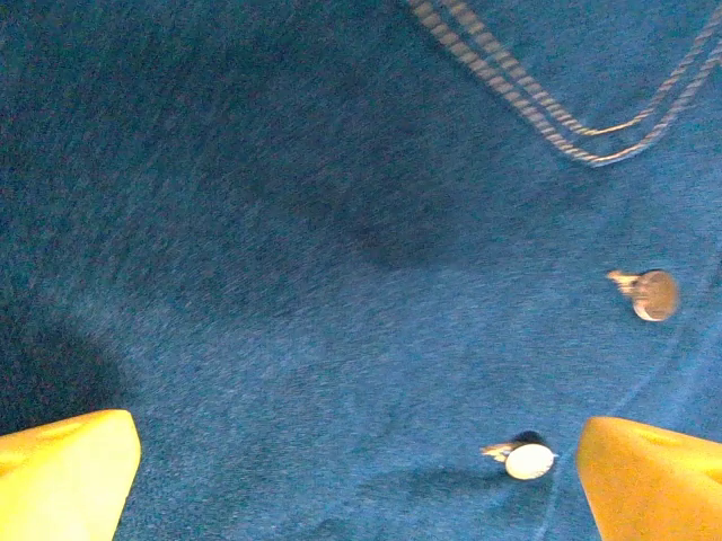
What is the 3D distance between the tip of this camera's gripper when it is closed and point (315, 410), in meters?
0.039

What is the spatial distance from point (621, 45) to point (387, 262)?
0.099 metres

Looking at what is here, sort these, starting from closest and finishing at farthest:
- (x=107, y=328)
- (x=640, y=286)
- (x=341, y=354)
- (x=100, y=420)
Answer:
1. (x=100, y=420)
2. (x=107, y=328)
3. (x=341, y=354)
4. (x=640, y=286)

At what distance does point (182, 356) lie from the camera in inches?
4.48

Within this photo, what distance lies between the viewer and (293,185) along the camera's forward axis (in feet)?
0.360

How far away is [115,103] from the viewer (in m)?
0.090

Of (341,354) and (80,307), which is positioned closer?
(80,307)

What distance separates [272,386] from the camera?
12.5 centimetres

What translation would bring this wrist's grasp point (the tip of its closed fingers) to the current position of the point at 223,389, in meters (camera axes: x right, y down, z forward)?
(-0.036, -0.003, 0.026)

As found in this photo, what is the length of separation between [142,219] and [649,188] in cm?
16.2

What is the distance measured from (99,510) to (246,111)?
0.086 metres

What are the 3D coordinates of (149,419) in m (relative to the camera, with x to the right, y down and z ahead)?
(-0.054, 0.038, 0.116)

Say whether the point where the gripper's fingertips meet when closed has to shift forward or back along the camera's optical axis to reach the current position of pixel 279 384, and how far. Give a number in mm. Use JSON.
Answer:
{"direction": "forward", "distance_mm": 32}

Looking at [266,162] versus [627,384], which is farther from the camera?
[627,384]

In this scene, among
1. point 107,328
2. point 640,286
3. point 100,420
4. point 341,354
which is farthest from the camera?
point 640,286

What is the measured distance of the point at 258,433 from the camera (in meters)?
0.126

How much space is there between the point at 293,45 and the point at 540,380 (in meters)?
0.135

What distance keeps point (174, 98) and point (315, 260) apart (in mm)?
51

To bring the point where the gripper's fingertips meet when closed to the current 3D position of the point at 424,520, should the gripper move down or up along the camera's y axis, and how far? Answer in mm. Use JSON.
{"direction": "down", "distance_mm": 52}

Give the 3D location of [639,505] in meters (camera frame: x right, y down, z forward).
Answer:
(0.049, 0.040, 0.076)

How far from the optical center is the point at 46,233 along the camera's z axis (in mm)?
93

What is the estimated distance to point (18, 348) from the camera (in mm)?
98

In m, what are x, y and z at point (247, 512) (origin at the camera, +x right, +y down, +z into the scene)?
(-0.031, 0.070, 0.129)

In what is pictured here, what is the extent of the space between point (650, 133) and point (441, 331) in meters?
0.100

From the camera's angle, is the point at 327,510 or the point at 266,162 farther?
the point at 327,510

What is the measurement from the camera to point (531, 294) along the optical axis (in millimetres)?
152

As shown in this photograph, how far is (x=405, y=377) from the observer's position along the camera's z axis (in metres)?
0.138
